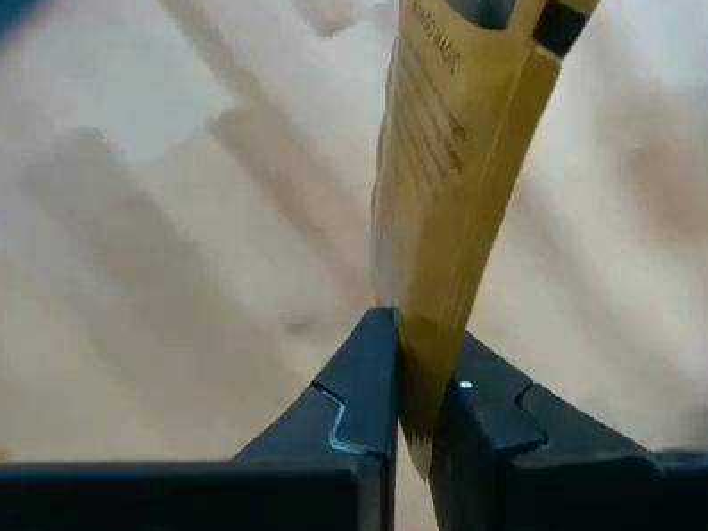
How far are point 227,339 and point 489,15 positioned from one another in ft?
0.482

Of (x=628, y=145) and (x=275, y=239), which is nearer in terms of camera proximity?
(x=275, y=239)

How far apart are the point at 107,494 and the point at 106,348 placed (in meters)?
0.156

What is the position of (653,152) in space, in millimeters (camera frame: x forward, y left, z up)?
(284, -150, 57)

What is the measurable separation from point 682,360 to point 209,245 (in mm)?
232

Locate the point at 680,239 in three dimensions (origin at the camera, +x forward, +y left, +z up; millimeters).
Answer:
(287, -164, 13)

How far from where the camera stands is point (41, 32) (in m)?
0.174

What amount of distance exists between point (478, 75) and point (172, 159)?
0.140 meters

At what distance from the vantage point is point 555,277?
252 mm

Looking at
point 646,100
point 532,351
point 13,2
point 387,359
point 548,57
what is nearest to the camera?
point 548,57

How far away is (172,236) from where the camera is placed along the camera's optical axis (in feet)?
0.612

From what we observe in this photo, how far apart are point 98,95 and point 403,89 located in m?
0.122

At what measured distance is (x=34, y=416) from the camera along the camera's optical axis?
167mm

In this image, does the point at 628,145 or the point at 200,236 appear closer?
the point at 200,236

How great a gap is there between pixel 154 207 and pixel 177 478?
163 millimetres

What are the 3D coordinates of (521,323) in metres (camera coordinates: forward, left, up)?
(0.242, -0.070, -0.024)

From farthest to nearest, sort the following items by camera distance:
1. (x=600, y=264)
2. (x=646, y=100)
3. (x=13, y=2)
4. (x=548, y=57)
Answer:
(x=646, y=100) > (x=600, y=264) > (x=13, y=2) > (x=548, y=57)

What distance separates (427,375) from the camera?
3.58 inches

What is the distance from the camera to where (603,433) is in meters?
0.064

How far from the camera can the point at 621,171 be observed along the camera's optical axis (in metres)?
0.274

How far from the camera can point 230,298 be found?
7.59 inches

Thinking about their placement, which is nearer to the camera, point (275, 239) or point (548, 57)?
point (548, 57)

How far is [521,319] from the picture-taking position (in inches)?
9.53
